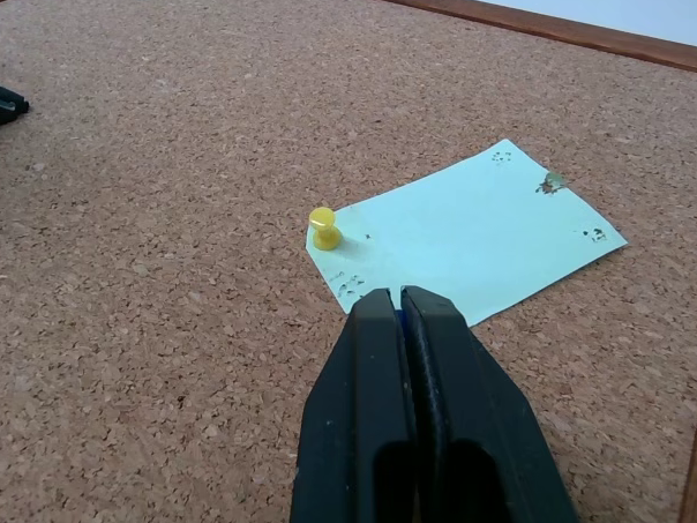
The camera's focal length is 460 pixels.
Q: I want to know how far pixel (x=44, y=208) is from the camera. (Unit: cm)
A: 13.8 cm
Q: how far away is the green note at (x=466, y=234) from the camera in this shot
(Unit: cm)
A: 12.5 cm
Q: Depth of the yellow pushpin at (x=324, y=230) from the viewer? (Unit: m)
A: 0.114 m
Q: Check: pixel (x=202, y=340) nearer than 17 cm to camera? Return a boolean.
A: True
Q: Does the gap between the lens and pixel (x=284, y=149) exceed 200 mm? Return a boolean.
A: False
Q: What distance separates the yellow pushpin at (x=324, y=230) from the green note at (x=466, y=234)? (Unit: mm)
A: 40 mm
